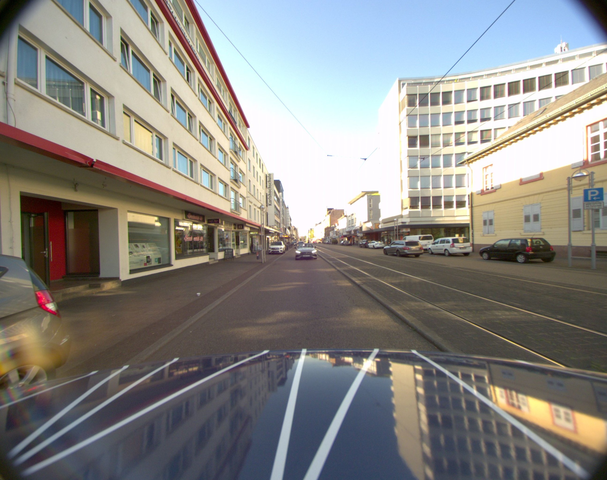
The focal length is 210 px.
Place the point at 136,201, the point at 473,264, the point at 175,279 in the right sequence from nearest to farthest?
the point at 136,201 < the point at 175,279 < the point at 473,264

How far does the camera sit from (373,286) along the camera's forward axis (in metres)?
7.11

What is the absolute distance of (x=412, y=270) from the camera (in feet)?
34.2

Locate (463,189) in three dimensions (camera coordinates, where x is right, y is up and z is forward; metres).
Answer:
(24.38, 8.17, 32.65)

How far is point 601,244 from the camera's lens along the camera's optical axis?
38.5ft

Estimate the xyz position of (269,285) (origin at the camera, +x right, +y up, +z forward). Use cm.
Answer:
(-137, -168, 826)

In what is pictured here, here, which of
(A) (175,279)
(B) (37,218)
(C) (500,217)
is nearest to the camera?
(B) (37,218)

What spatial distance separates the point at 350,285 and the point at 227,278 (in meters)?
5.75

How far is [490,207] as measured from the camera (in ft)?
61.1

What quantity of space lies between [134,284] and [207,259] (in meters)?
6.30

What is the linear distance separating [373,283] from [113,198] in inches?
380

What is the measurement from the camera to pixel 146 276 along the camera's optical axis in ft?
29.3

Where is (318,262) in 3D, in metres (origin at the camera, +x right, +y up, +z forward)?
(1.04, -1.52, 16.22)

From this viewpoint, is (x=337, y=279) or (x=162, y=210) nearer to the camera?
(x=337, y=279)

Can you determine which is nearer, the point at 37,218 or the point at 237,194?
the point at 37,218

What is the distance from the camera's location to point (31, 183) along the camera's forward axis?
5192 millimetres

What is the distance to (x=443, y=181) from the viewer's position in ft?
108

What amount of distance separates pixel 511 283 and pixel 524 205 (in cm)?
1333

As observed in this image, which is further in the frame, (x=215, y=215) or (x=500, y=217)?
(x=500, y=217)

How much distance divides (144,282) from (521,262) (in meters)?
19.2

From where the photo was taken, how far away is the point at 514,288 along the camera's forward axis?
21.7ft

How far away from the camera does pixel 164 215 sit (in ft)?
33.6

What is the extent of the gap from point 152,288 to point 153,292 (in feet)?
2.59
